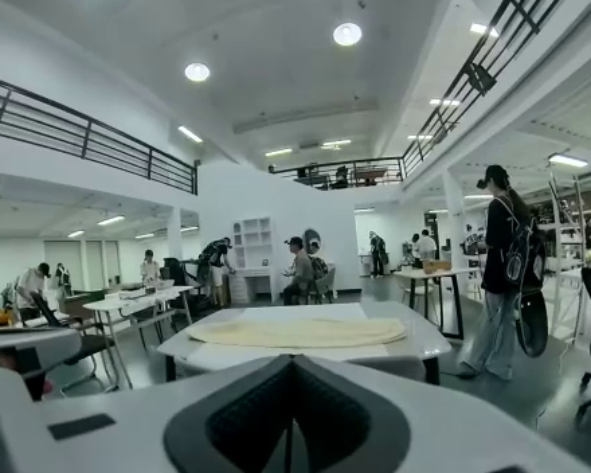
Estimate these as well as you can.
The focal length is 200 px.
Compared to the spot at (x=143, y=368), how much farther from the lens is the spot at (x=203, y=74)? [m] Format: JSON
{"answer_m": 2.00}

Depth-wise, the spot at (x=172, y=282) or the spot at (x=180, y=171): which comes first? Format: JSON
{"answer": "spot at (x=172, y=282)"}

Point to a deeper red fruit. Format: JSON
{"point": null}

